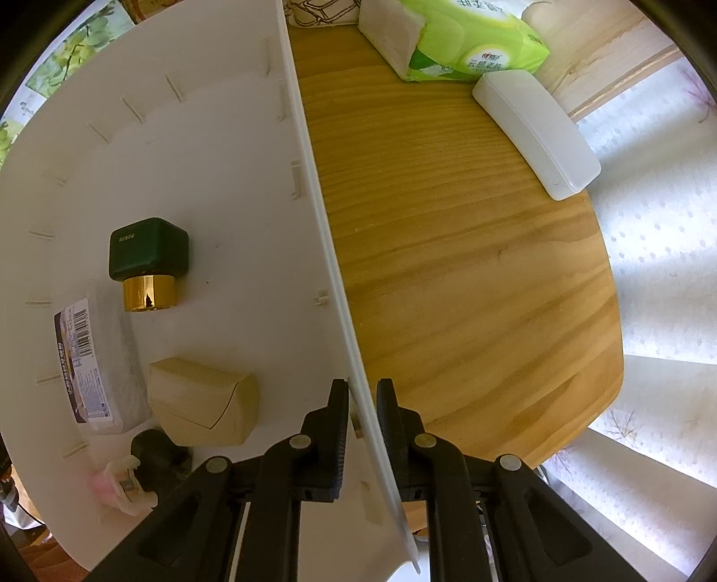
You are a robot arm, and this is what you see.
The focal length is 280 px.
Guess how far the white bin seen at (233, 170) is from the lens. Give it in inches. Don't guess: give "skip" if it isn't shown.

5.5 inches

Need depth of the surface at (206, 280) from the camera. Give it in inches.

5.2 inches

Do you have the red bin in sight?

no

